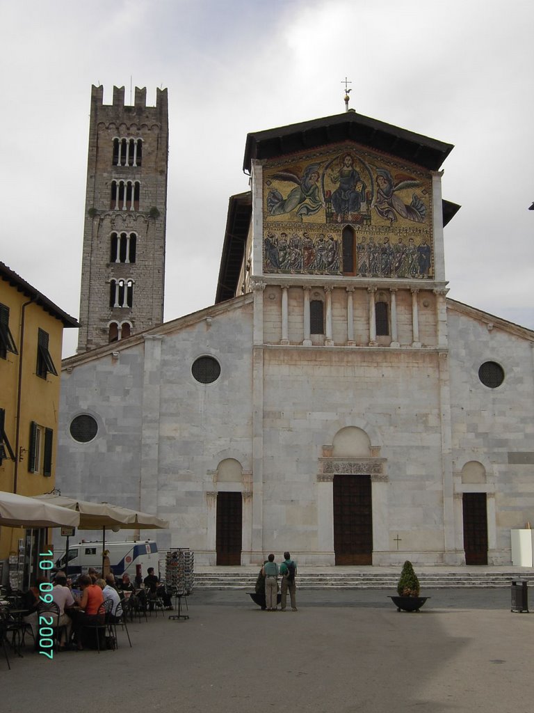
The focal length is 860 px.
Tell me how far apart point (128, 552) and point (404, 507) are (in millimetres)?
10588

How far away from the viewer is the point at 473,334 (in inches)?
1282

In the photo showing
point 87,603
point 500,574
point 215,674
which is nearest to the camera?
point 215,674

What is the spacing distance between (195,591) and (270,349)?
9.39m

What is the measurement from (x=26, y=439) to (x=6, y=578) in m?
3.90

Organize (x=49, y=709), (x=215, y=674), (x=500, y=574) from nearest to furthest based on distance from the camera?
(x=49, y=709) → (x=215, y=674) → (x=500, y=574)

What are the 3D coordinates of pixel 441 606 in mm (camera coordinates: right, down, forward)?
(4400, 6290, 21594)

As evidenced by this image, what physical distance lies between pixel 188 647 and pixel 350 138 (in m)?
24.1

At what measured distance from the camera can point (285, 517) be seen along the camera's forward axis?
99.9 ft

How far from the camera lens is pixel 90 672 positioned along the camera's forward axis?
1167 centimetres

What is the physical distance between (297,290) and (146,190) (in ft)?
99.5

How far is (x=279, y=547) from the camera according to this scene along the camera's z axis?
30.1 m

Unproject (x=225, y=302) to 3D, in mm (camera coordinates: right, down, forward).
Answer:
(-1528, -1991, 31703)

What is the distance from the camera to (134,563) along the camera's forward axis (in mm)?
25109

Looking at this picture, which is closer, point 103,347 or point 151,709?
point 151,709

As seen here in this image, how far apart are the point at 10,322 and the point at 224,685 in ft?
45.4

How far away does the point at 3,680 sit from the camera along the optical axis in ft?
36.3

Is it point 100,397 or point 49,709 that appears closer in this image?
point 49,709

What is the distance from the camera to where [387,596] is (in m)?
22.6

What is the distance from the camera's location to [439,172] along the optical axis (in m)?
34.0

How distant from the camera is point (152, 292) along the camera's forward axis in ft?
191

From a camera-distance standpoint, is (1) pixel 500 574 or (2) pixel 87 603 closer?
(2) pixel 87 603

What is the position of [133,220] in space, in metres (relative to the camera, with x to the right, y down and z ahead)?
(-9.15, -9.34, 58.97)
